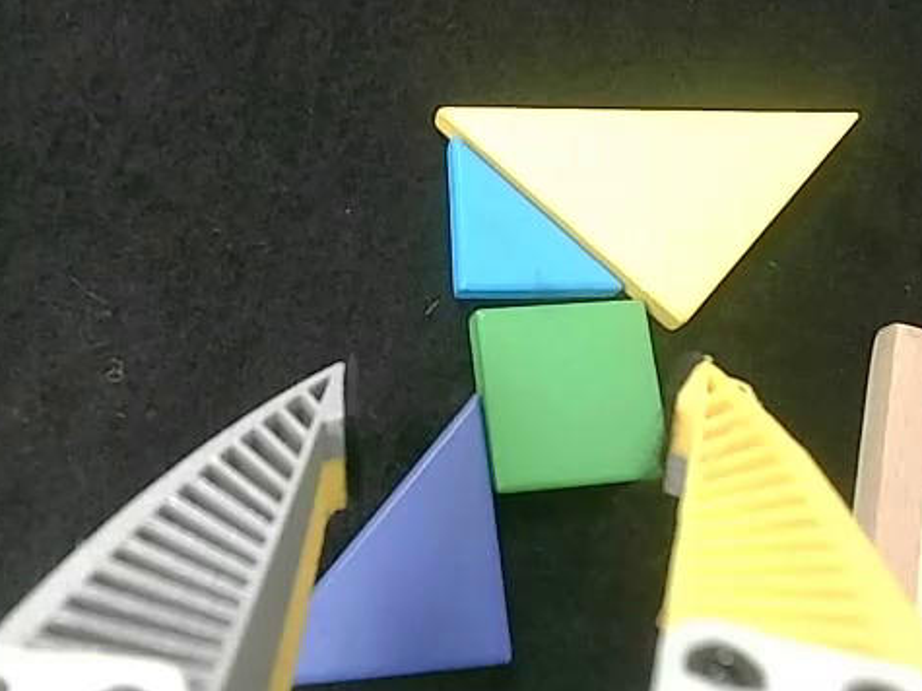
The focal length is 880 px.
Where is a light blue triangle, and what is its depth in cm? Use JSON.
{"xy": [511, 237], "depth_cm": 18.3}
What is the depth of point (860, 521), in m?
0.177
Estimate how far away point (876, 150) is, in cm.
20.7
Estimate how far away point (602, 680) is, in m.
0.164
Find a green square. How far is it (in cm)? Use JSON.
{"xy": [563, 394], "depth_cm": 17.2}
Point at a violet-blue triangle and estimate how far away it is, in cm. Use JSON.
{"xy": [408, 577], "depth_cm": 15.7}
